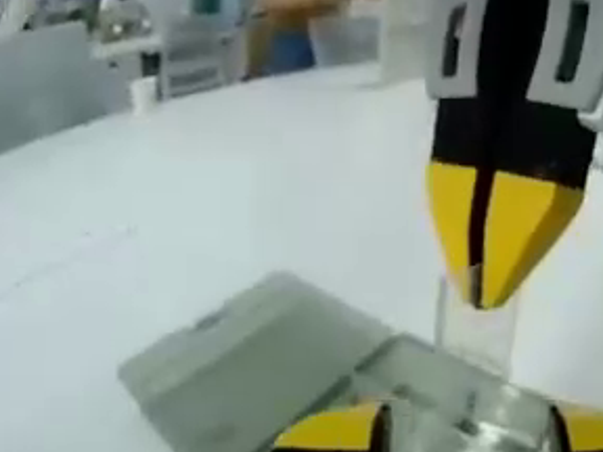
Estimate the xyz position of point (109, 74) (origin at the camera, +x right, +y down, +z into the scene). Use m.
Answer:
(-1.336, -0.932, 2.628)

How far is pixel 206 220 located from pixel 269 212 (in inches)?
3.11

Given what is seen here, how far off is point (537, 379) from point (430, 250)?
0.639 feet

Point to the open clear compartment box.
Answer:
[400, 432]

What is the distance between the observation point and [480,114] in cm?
12.5

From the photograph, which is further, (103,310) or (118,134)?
(118,134)

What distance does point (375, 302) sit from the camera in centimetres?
38.3

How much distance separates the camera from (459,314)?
14.3cm

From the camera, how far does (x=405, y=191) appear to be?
0.58m

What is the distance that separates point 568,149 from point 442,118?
4.7 cm

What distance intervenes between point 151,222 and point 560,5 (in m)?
0.52

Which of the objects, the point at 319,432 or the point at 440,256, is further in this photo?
the point at 440,256

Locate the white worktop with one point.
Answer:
(24,356)

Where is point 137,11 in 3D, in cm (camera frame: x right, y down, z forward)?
(-138.0, -153.4, 295.7)

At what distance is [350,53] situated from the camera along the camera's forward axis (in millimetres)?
1536

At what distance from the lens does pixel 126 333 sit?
36.8 centimetres

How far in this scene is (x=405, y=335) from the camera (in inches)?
11.06

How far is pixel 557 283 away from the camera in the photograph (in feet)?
1.24

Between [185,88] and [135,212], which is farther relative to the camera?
[185,88]
